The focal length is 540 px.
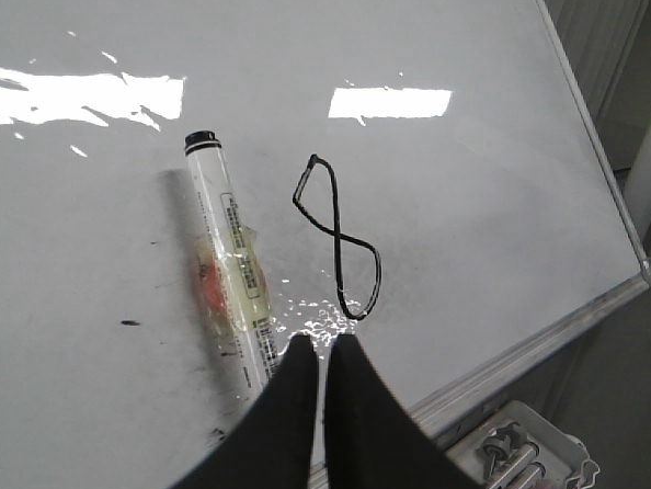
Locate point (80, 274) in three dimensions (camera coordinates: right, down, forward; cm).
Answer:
(-8.9, 1.1, 19.8)

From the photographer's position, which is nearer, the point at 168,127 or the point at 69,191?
the point at 69,191

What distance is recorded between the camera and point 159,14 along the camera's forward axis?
0.251 m

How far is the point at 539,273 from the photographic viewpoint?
0.443m

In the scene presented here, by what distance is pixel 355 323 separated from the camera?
0.287m

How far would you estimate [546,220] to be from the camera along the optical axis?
1.565ft

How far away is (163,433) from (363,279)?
0.135 meters

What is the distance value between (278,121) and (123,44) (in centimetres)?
8.5

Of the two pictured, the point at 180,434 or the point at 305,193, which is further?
the point at 305,193

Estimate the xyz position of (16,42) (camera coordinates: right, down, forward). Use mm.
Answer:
(-117, -77, 203)

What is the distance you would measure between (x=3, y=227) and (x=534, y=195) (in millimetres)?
414

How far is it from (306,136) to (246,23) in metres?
0.068

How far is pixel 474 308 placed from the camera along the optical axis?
367 mm

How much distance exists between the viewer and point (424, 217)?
0.356 metres

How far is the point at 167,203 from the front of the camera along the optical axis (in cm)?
22.9

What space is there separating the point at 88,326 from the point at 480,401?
0.235 metres

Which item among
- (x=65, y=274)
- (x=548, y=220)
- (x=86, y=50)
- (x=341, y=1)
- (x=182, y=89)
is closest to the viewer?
(x=65, y=274)

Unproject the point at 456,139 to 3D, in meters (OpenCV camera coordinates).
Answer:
(0.100, -0.080, 0.410)

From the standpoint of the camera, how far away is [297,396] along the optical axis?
0.286ft

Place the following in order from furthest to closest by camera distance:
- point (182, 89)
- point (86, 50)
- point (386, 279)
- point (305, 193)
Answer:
1. point (386, 279)
2. point (305, 193)
3. point (182, 89)
4. point (86, 50)

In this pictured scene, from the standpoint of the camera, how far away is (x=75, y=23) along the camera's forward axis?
0.221 metres

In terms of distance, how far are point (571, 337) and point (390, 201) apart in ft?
0.695

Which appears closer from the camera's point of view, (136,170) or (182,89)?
(136,170)
